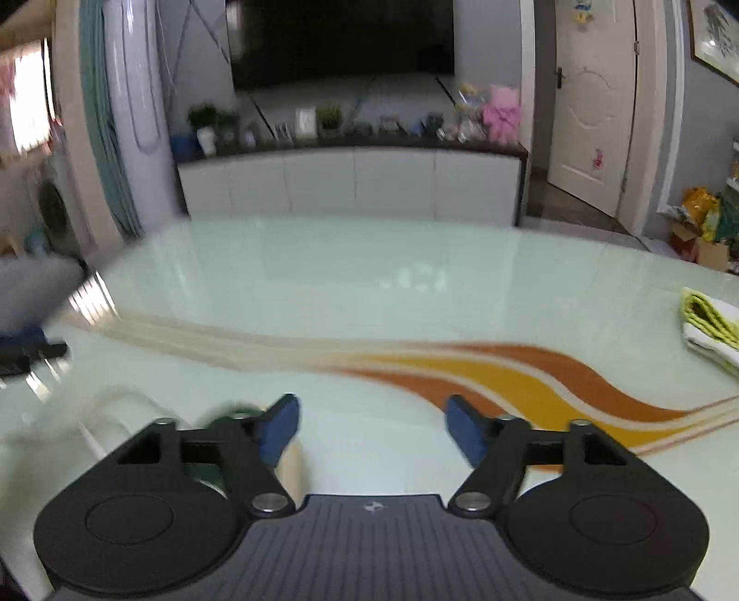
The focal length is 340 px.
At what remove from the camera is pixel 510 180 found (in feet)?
5.087

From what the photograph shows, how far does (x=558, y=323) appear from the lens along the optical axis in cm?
42.0

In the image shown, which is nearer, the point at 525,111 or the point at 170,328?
the point at 170,328

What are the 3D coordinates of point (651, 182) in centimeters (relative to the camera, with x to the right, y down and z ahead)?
(191.3, -94.5, 163.6)

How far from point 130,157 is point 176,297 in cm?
203.3

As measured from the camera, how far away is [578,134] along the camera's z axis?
2.032m

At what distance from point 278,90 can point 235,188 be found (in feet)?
2.205

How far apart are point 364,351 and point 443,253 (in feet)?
0.867

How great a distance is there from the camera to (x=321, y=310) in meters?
0.402

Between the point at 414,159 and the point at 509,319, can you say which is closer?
the point at 509,319

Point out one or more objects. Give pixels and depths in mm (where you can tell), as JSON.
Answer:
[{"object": "door", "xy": [596, 102], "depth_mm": 1752}, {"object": "window", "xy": [28, 97]}]

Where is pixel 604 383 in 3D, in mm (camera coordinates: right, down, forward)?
(274, 74, 337)

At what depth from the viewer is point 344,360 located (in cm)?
33.6

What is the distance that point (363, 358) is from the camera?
0.339 m

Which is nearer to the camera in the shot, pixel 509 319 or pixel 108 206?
pixel 509 319

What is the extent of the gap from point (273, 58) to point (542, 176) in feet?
7.559

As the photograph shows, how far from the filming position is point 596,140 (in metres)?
1.902

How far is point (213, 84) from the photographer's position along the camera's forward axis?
1.685 meters
